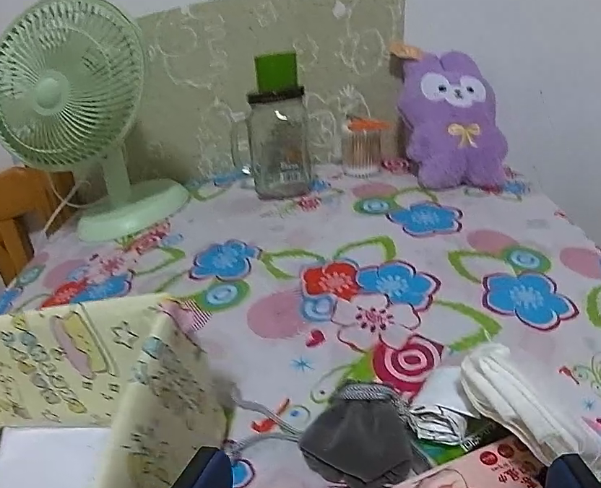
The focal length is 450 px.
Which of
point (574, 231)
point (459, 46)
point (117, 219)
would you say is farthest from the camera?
point (459, 46)

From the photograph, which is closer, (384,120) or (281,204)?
(281,204)

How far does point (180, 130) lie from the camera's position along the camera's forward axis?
0.684m

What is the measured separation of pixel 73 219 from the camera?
26.00 inches

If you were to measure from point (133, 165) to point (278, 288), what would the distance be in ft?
1.482

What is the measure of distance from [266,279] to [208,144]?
1.216 ft

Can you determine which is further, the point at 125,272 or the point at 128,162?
the point at 128,162

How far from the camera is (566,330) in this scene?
0.933 ft

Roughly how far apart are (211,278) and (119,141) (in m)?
0.225

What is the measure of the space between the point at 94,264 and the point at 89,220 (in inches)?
4.38

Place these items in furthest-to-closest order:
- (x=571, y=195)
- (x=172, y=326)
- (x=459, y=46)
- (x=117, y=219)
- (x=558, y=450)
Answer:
(x=571, y=195) > (x=459, y=46) > (x=117, y=219) > (x=172, y=326) > (x=558, y=450)

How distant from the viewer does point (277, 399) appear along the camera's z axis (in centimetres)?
26.9

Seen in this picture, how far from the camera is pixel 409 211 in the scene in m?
0.499

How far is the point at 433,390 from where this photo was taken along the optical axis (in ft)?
0.662

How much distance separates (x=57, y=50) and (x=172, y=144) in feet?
0.985

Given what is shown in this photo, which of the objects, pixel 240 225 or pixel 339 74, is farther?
pixel 339 74

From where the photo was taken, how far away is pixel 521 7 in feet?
1.869

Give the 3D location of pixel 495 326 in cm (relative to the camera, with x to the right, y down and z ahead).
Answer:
(14.3, 5.9, 30.2)

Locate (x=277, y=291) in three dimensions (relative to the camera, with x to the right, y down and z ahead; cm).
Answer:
(-2.0, 4.0, 38.3)

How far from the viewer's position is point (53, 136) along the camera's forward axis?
1.484 ft

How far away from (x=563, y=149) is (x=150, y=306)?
72.4 cm

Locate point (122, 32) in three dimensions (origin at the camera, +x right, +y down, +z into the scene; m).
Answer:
(-0.203, -0.240, 0.426)

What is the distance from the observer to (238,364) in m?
0.305
